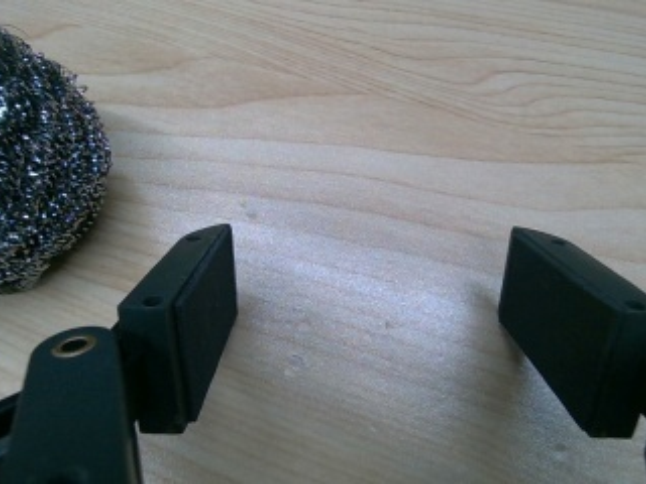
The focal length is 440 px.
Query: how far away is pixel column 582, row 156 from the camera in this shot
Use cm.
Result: It's 13.1 cm away.
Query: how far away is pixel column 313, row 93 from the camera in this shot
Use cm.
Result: It's 14.2 cm away.
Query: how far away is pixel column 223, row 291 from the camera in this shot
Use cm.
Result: It's 8.6 cm away.
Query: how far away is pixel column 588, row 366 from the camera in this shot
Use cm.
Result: It's 6.8 cm away.
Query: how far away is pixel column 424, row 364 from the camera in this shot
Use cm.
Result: It's 10.2 cm away.
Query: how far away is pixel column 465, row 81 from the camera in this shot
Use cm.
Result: It's 14.5 cm away.
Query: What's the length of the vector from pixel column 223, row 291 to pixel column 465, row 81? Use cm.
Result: About 10.9 cm, straight-line.
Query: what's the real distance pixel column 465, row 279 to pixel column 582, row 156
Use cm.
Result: It's about 5.8 cm.
